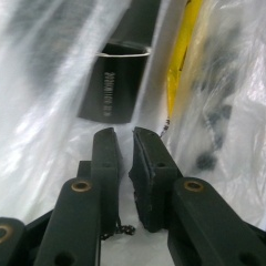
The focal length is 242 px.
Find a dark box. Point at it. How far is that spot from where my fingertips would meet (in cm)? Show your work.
Where the fingertips would meet: at (121, 149), depth ≈ 11.4 cm
Dark box: at (115, 83), depth ≈ 12.2 cm
Forward = object depth − fingertip depth = 12.2 − 11.4 = 0.8 cm
Right of the fingertips ≈ -0.2 cm
Down from the fingertips ≈ -3.3 cm
Total distance = √(forward² + right² + down²) = √(0.8² + (-0.2)² + (-3.3)²) = 3.4 cm
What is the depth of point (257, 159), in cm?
11.1
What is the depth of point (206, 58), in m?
0.135
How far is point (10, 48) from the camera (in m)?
0.137
